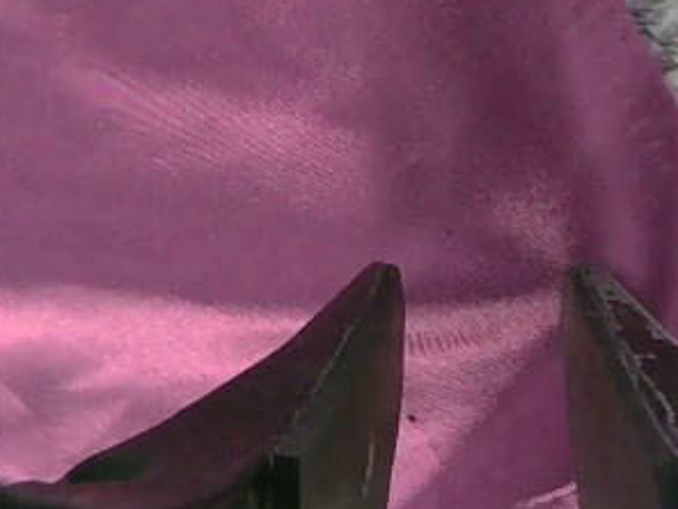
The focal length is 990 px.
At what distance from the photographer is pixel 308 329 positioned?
0.117m

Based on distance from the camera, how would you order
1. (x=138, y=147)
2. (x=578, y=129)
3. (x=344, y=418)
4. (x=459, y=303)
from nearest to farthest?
1. (x=344, y=418)
2. (x=578, y=129)
3. (x=459, y=303)
4. (x=138, y=147)

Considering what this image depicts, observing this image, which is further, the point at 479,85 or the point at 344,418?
the point at 479,85

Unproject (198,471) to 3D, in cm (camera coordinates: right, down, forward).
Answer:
(-1.0, 1.6, 7.8)

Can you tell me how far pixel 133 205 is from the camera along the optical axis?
193 mm

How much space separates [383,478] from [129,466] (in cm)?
5.2

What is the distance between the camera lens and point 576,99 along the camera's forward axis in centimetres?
13.8

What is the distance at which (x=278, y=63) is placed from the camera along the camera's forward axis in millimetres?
164

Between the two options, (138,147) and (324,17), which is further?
(138,147)

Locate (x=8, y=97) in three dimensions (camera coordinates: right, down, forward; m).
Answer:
(-0.062, -0.030, 0.198)

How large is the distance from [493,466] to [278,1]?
87mm

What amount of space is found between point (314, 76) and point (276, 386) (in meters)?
0.075

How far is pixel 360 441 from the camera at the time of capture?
0.105 metres

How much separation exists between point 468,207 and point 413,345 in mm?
28

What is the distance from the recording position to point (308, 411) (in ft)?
0.301

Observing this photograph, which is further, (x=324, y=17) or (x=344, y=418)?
(x=324, y=17)

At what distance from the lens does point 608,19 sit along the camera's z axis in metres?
0.132

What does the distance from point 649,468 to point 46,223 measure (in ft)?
0.513

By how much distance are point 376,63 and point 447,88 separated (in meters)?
0.013

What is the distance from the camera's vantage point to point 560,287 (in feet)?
0.501

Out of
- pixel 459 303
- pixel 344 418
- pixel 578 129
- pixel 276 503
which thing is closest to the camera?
pixel 276 503

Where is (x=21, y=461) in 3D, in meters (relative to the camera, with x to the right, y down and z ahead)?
(-0.069, 0.045, 0.237)

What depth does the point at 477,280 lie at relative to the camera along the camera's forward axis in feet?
0.526
